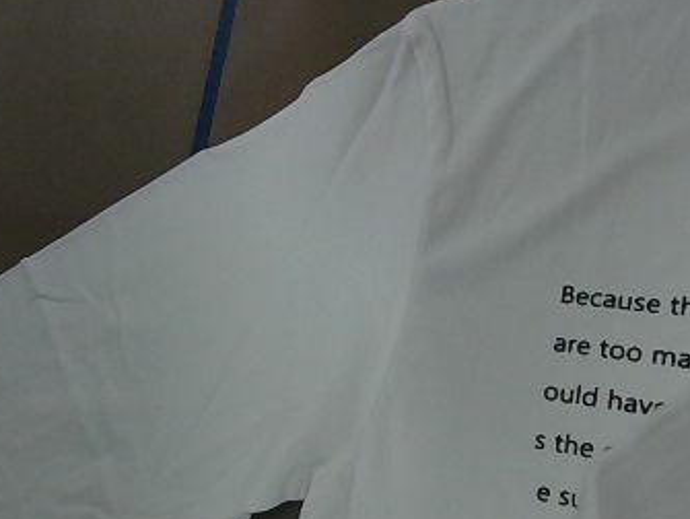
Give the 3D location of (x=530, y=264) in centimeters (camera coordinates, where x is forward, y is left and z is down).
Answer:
(44.8, -8.8, 0.2)

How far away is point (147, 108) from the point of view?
57.5cm

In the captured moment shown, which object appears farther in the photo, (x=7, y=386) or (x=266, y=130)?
(x=7, y=386)

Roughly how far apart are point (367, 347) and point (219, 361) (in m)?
0.088

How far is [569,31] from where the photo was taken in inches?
18.22

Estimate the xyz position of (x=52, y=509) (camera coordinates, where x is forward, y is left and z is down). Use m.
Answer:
(0.545, 0.165, 0.141)

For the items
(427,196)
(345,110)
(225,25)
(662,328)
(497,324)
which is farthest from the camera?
(225,25)

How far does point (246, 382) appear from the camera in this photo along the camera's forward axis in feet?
1.656

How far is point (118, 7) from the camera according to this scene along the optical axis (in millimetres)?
601

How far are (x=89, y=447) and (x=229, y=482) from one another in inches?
3.83

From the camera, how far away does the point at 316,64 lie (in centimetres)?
52.8

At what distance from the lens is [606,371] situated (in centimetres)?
42.1

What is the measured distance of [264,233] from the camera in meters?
0.519

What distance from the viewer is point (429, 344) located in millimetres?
462

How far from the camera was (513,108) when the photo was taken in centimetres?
46.8

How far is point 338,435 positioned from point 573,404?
11.9 centimetres

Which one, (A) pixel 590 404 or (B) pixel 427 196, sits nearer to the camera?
(A) pixel 590 404

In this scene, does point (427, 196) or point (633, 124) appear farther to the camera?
point (427, 196)

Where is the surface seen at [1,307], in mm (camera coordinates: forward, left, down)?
(594, 209, 30)

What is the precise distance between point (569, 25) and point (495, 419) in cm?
19.5

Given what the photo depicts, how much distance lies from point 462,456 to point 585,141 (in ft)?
0.526

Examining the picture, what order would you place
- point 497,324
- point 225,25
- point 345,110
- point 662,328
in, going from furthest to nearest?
point 225,25 > point 345,110 > point 497,324 > point 662,328

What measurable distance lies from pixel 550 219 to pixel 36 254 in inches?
12.55
